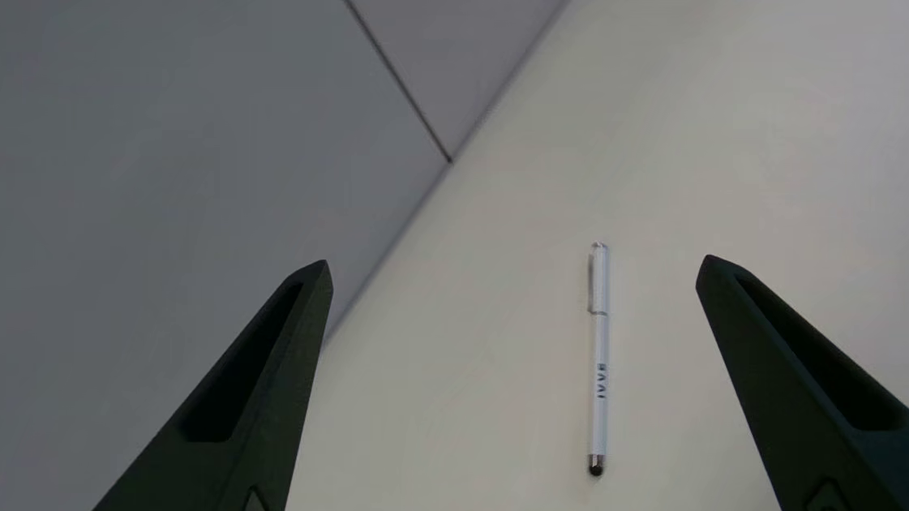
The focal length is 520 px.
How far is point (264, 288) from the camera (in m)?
0.340
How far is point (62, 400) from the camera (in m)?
0.270
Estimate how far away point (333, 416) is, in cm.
36.9
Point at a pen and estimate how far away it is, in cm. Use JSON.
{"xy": [600, 357], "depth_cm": 31.8}
